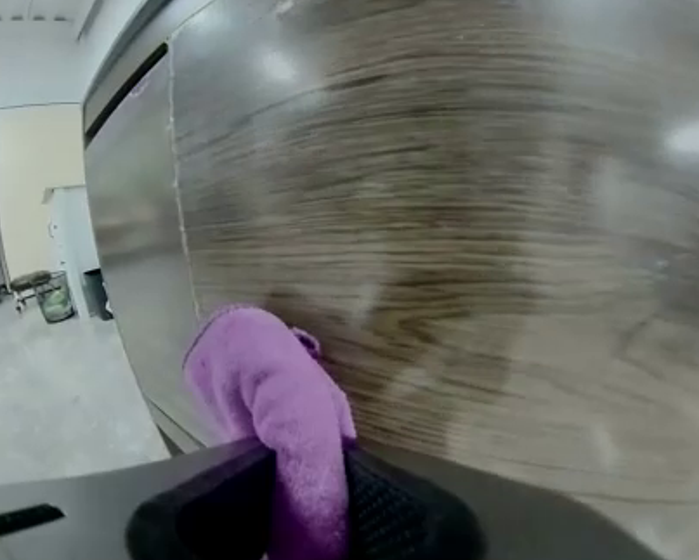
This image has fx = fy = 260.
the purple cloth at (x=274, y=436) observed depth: 82 mm
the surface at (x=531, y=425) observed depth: 73 mm
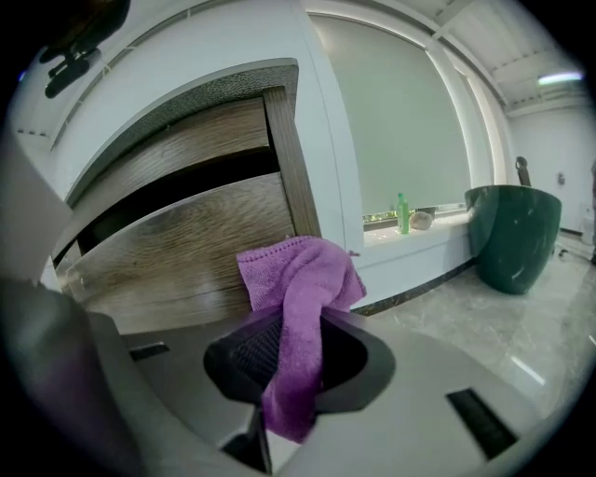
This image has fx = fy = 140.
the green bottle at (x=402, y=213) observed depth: 708 mm
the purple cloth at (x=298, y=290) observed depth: 97 mm
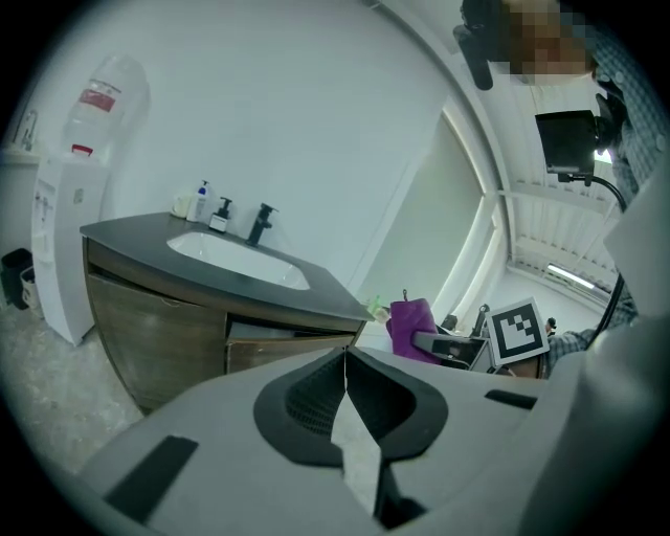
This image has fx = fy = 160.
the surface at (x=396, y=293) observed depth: 1530 mm
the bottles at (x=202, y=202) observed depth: 519 mm
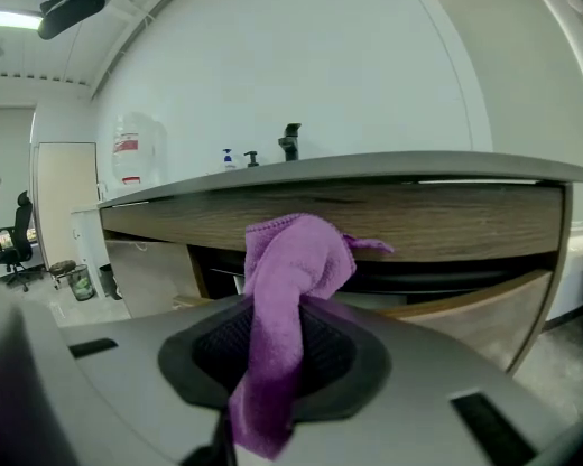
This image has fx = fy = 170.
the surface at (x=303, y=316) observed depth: 94 mm
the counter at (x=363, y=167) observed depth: 85 mm
